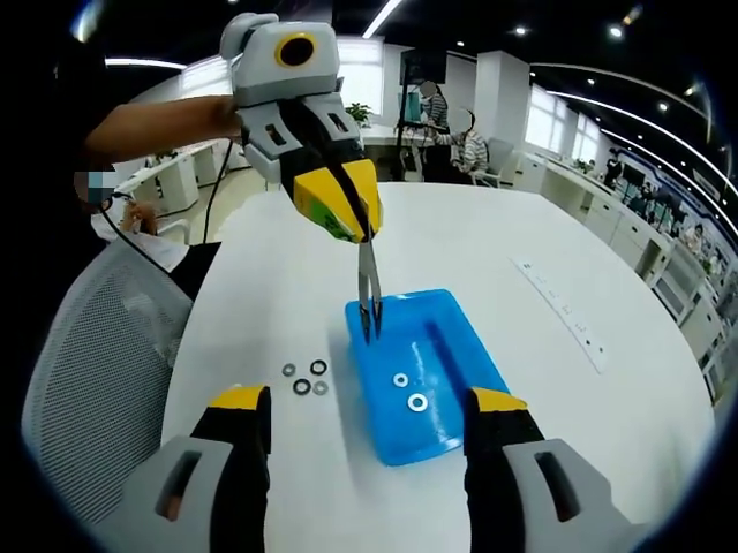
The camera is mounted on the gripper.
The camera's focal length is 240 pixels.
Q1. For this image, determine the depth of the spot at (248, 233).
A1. About 46.7 cm

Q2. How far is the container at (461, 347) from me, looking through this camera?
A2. About 24.3 cm

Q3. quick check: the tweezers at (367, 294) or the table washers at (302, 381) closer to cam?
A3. The tweezers

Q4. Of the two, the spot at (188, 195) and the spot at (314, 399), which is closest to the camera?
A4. The spot at (314, 399)

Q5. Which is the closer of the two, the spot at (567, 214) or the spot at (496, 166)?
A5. The spot at (567, 214)

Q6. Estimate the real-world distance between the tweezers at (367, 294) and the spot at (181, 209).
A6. About 360.3 cm

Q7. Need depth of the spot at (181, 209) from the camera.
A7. About 247.6 cm

